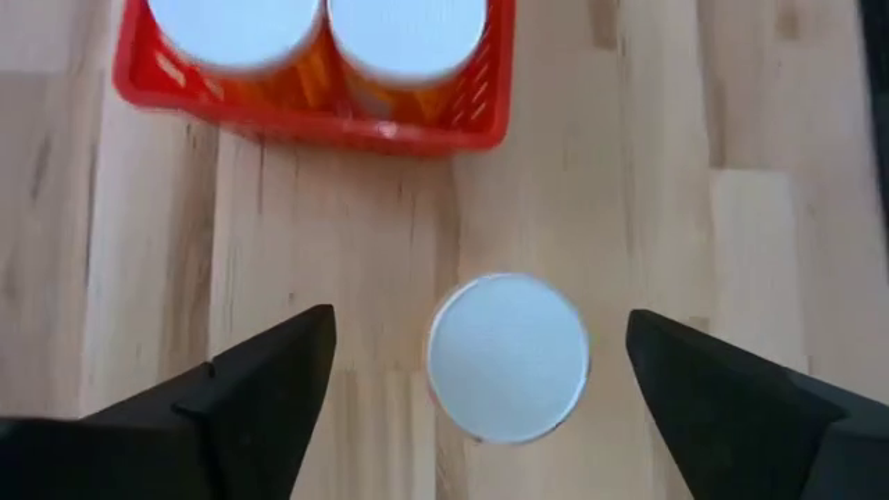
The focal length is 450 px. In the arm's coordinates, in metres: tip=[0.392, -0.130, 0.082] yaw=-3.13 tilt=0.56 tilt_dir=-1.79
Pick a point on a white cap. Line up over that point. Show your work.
White cap: at (507, 357)
Where the gripper would land: (478, 333)
Gap right in the picture: about 0.007 m
Gap up in the picture: about -0.006 m
Picture right, in the arm's axes = (cos(yaw), sin(yaw)) = (cos(-3.13), sin(-3.13)) = (-1.000, -0.012)
Picture up, in the arm's axes = (-sin(yaw), cos(yaw)) = (0.012, -1.000)
Move = gap right * picture right + gap up * picture up = 0.007 * (-1.000, -0.012) + (-0.006) * (0.012, -1.000) = (-0.007, 0.006) m
New position = tip + move = (0.392, -0.130) + (-0.007, 0.006) = (0.385, -0.124) m
Length of the move = sqrt((-0.007)^2 + 0.006^2) = 0.009 m
Lined up before moving (within 0.02 m)? 0.009 < 0.02, so yes
